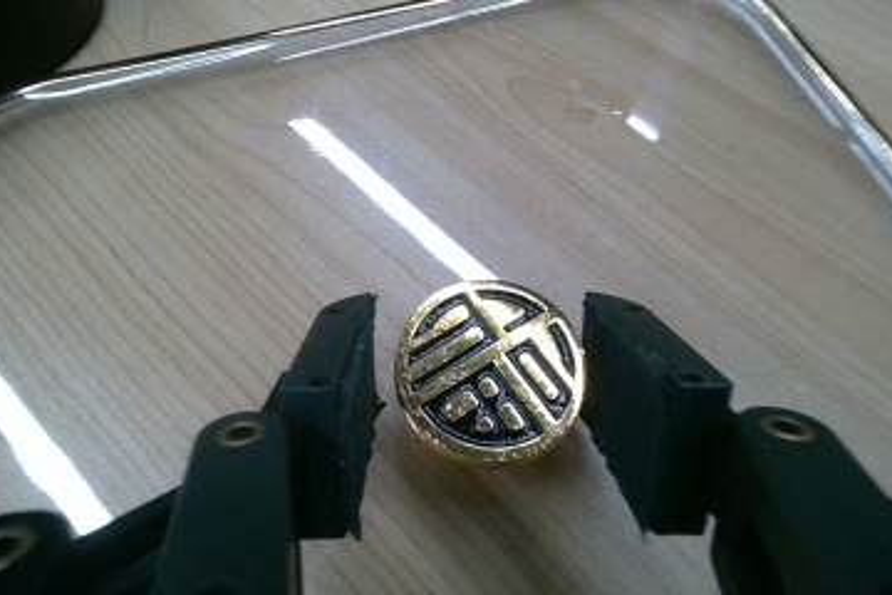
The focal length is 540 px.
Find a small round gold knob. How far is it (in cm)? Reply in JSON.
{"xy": [489, 373], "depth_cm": 8.0}
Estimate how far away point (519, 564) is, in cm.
10.3
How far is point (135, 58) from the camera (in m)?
0.168
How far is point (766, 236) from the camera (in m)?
0.137
